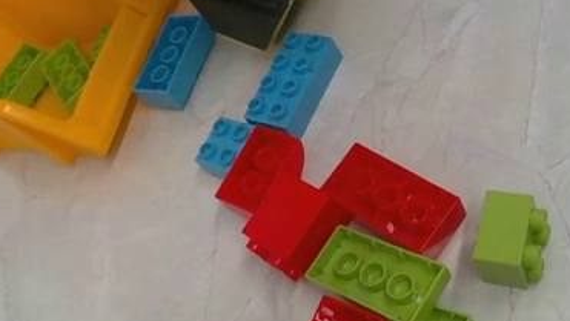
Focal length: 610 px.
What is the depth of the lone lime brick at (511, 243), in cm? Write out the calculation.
Physical size ≈ 4.0 cm
Edges: (504, 284), (520, 193)
Size in the image = √((520 - 504)² + (284 - 193)²) = 92 px
Distance = focal length × physical size / size in the image = 610 × 4.0 / 92 = 26.5 cm
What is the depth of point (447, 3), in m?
0.353
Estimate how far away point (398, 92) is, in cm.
33.8
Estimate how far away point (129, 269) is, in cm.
36.4
